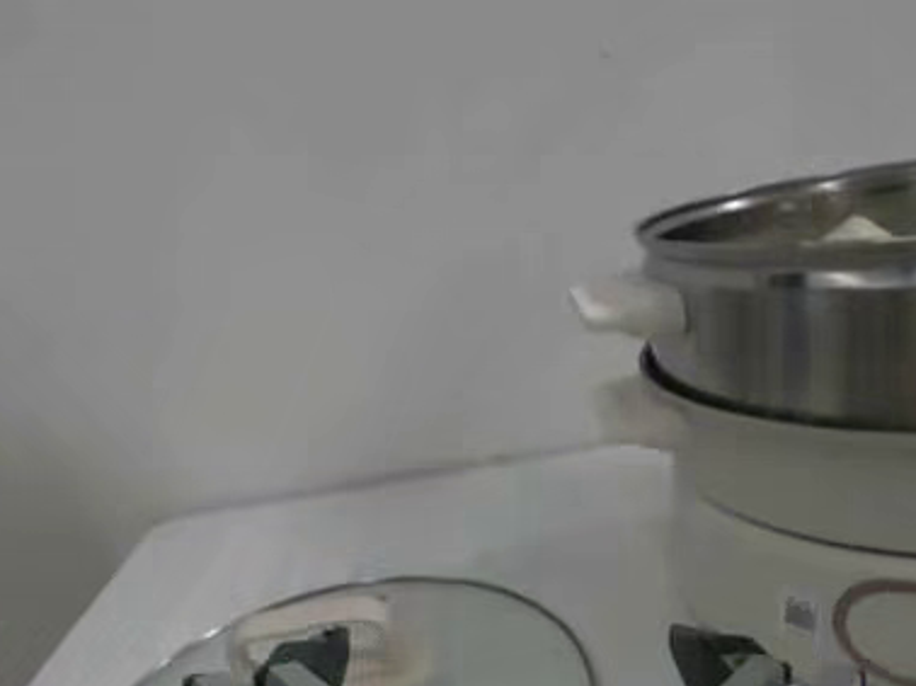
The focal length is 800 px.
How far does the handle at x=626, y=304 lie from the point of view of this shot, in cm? 37.3 cm
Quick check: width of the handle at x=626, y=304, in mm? 53 mm
